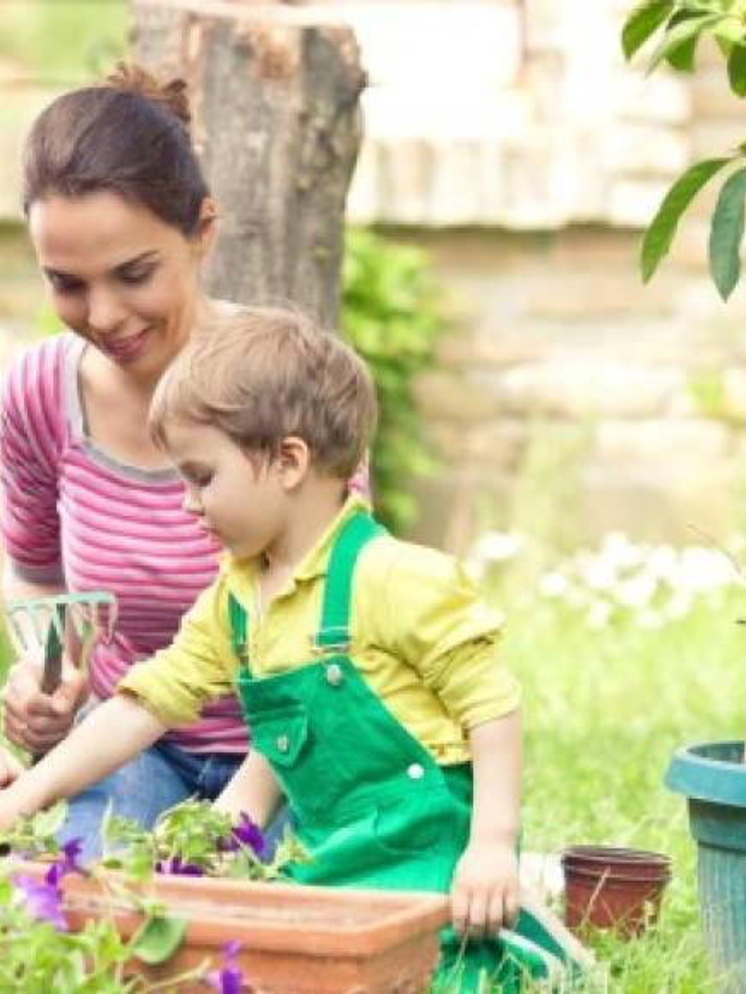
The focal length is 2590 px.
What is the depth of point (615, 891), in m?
3.703
